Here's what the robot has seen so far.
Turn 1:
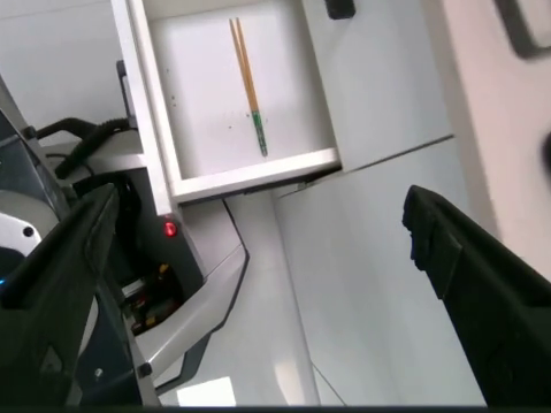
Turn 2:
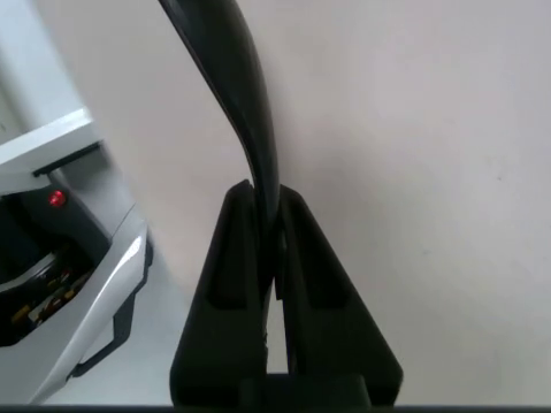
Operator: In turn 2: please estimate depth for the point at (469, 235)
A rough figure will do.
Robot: It's roughly 14cm from the lens.
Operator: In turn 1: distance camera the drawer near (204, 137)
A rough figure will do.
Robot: The camera is 60cm from the drawer near (204, 137).
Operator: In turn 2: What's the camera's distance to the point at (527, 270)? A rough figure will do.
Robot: That's 15cm.
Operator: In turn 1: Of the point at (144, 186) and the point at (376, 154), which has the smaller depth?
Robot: I'd say the point at (376, 154).
